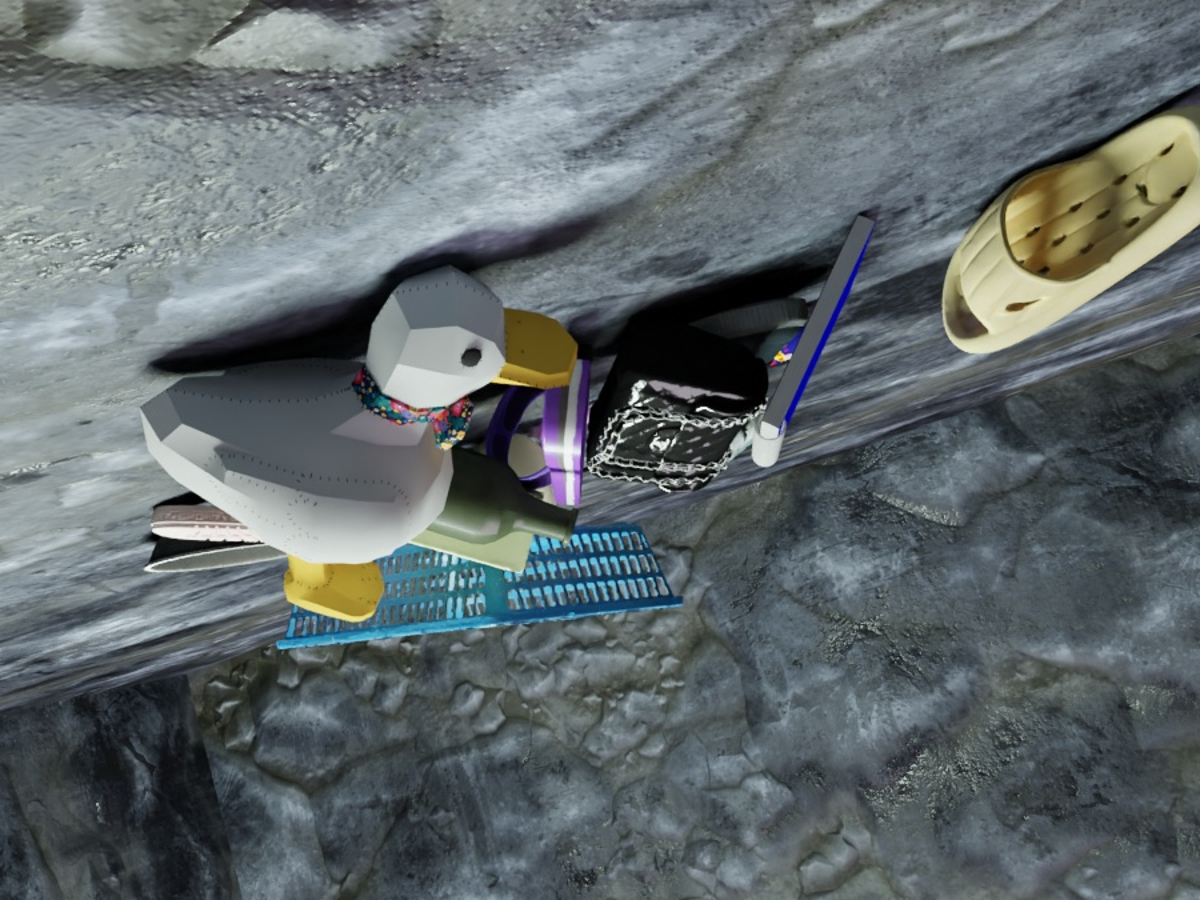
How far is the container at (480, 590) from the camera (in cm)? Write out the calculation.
Edges: (278, 641), (679, 595)
Real span across the view ~ 40.8 cm
Apparent span = sqrt((679 - 278)**2 + (641 - 595)**2) = 404 px
Focal length ~ 1220 px
Depth = focal length * real span / apparent span = 1220 * 40.8 / 404 = 123.2 cm
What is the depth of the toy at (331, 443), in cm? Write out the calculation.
Edges: (195, 495), (565, 330)
Real span across the view ~ 25.2 cm
Apparent span = sqrt((565 - 195)**2 + (495 - 330)**2) = 405 px
Depth = focal length * real span / apparent span = 1220 * 25.2 / 405 = 75.9 cm
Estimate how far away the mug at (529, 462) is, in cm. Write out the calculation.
Edges: (527, 434), (544, 501)
Real span across the view ~ 7.3 cm
Apparent span = sqrt((544 - 527)**2 + (501 - 434)**2) = 69 px
Depth = focal length * real span / apparent span = 1220 * 7.3 / 69 = 129.1 cm
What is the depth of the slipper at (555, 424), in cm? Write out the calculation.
Edges: (577, 360), (577, 506)
Real span across the view ~ 12.4 cm
Apparent span = 506 - 360 = 146 px
Depth = focal length * real span / apparent span = 1220 * 12.4 / 146 = 103.6 cm
